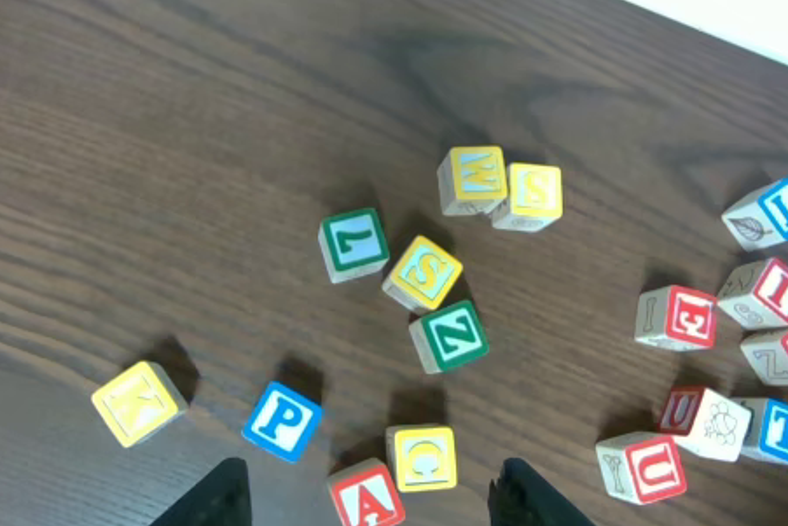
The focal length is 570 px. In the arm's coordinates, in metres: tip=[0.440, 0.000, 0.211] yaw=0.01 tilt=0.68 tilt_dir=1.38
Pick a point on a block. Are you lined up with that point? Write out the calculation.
Block: at (773, 214)
Going straight down, the gripper lands at: (304, 437)
Error right in the picture ~ 0.273 m
Error up in the picture ~ 0.129 m
Picture right, in the arm's axes = (cos(yaw), sin(yaw)) = (cos(0.01), sin(0.01)) = (1.000, 0.010)
Picture up, in the arm's axes = (-sin(yaw), cos(yaw)) = (-0.010, 1.000)
Move = error right * picture right + error up * picture up = 0.273 * (1.000, 0.010) + 0.129 * (-0.010, 1.000) = (0.272, 0.132) m
Target = tip + move = (0.440, 0.000) + (0.272, 0.132) = (0.712, 0.132) m
Distance to move = sqrt(0.272**2 + 0.132**2) = 0.302 m
Lined up (within 0.02 m)? 0.302 >= 0.02, so no
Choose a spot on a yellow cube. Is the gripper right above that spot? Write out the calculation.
Yellow cube: at (420, 444)
Going straight down, the gripper lands at: (304, 437)
Error right in the picture ~ 0.058 m
Error up in the picture ~ -0.003 m
Picture right, in the arm's axes = (cos(yaw), sin(yaw)) = (cos(0.01), sin(0.01)) = (1.000, 0.010)
Picture up, in the arm's axes = (-sin(yaw), cos(yaw)) = (-0.010, 1.000)
Move = error right * picture right + error up * picture up = 0.058 * (1.000, 0.010) + (-0.003) * (-0.010, 1.000) = (0.058, -0.002) m
Target = tip + move = (0.440, 0.000) + (0.058, -0.002) = (0.498, -0.002) m
Distance to move = sqrt(0.058**2 + (-0.002)**2) = 0.058 m
Lined up (within 0.02 m)? 0.058 >= 0.02, so no
